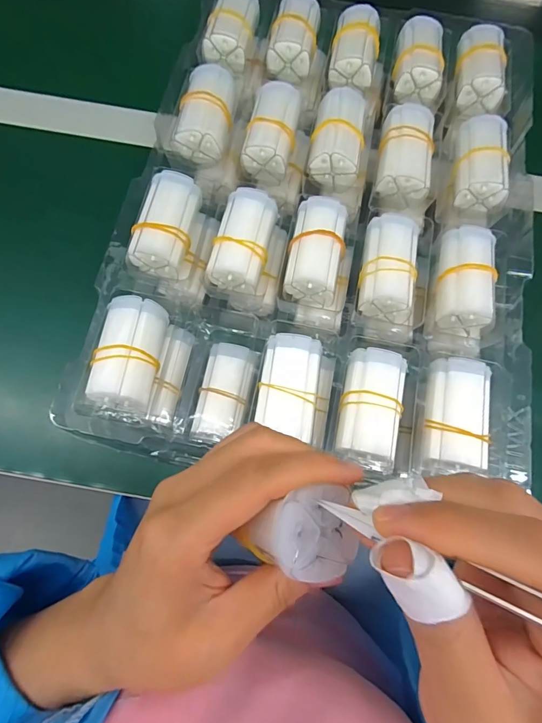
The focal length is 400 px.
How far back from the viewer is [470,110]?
0.328 metres

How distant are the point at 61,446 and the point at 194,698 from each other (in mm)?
189

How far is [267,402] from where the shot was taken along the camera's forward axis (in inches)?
9.31

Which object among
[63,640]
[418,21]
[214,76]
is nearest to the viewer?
[63,640]

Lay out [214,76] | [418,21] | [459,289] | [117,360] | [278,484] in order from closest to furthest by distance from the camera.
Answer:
[278,484] < [117,360] < [459,289] < [214,76] < [418,21]

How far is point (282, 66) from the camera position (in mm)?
327

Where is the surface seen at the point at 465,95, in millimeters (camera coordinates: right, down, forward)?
(158, -216, 320)

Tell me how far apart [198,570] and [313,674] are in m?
0.095

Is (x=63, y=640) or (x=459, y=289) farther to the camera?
(x=459, y=289)

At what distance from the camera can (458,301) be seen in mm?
257

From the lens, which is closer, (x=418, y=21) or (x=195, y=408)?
(x=195, y=408)

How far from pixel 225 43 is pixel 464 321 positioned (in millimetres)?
288

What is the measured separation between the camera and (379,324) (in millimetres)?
291

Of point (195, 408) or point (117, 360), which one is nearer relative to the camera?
point (117, 360)

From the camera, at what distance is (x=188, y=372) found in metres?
0.279

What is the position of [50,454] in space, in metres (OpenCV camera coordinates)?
(-0.161, 0.068, 0.290)

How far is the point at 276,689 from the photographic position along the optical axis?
7.11 inches

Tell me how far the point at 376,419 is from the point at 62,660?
18.8 cm

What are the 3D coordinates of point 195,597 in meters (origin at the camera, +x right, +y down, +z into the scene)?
(-0.029, 0.091, 0.152)

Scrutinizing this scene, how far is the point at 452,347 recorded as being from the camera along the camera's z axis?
287mm

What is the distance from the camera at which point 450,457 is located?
0.228 m

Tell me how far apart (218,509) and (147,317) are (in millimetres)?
145
